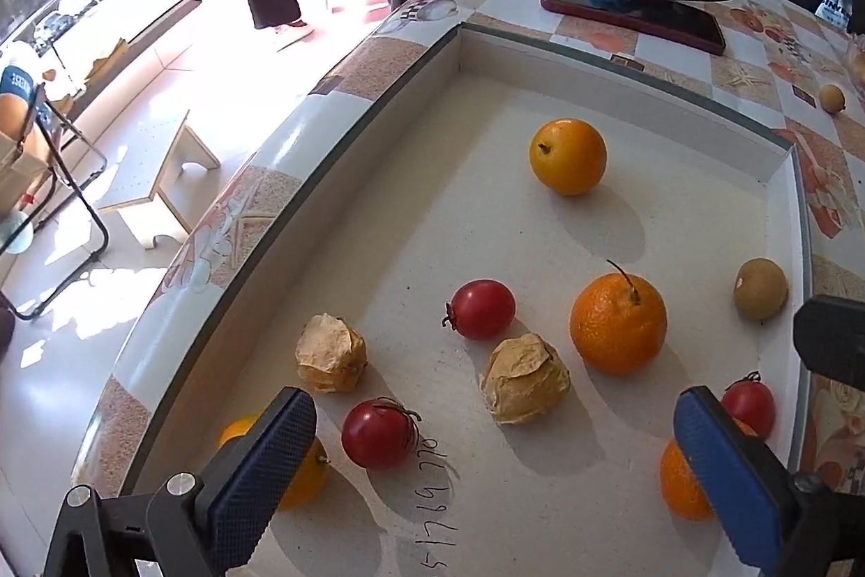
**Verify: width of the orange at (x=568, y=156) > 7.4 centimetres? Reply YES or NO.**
NO

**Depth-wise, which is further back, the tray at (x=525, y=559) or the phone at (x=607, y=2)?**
the phone

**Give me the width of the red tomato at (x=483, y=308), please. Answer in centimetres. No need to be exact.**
2 centimetres

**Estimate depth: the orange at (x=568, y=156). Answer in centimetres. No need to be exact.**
18 centimetres

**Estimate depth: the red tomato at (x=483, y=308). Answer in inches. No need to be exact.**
6 inches

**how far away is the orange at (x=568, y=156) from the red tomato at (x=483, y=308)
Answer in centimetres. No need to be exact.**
8 centimetres

